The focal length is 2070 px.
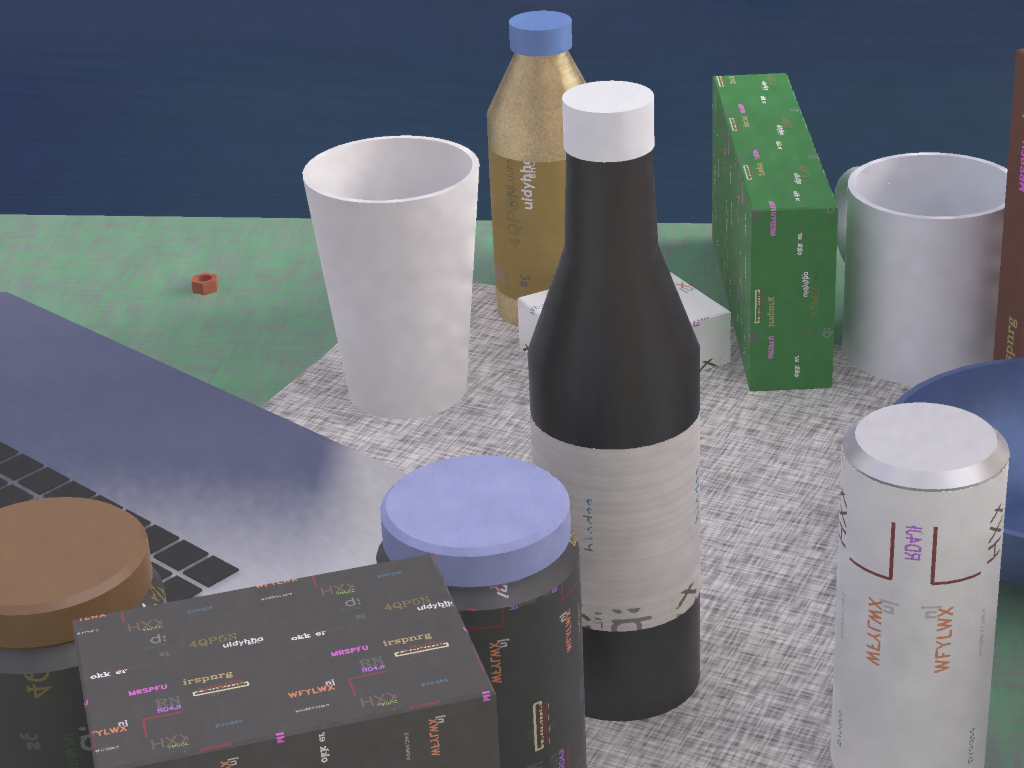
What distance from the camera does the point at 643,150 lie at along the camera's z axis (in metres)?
0.676

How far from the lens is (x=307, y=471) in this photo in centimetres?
90.7

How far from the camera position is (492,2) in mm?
1289

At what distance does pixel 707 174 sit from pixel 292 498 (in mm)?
522

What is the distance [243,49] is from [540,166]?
388mm

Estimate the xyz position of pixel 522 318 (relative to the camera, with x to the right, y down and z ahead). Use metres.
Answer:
(0.005, -0.032, 1.015)

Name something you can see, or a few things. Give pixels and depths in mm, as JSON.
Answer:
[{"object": "cup", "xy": [398, 267], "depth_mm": 924}, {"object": "can", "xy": [917, 587], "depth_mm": 663}]

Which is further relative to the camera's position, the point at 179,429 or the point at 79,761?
the point at 179,429

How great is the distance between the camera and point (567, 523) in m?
0.652

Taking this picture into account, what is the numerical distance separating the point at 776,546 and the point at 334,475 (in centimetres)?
19.4

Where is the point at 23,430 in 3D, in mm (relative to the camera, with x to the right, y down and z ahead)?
(-224, 21, 951)

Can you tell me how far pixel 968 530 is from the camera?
2.150ft

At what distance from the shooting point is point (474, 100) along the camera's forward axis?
1321mm

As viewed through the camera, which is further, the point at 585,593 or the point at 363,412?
the point at 363,412

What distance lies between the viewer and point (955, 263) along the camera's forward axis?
0.945 metres

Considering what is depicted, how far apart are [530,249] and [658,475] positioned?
1.075 ft

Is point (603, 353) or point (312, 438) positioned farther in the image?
point (312, 438)

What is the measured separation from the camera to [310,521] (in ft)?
2.854
